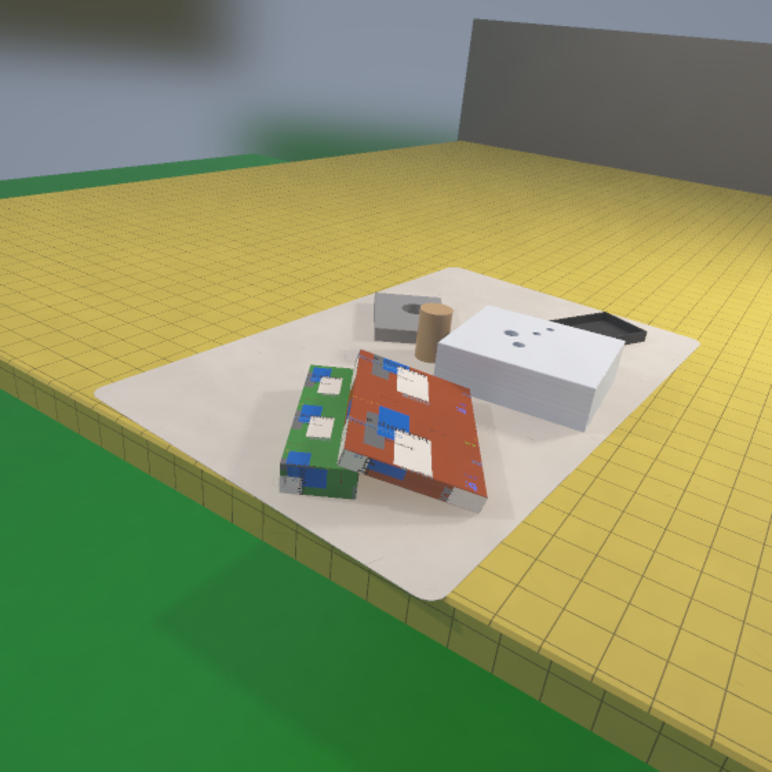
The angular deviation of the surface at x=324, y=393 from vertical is 90°.
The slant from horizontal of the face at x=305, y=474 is 90°.
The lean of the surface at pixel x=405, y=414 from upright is 74°.
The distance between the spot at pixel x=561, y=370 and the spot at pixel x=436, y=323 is 10.4 cm.
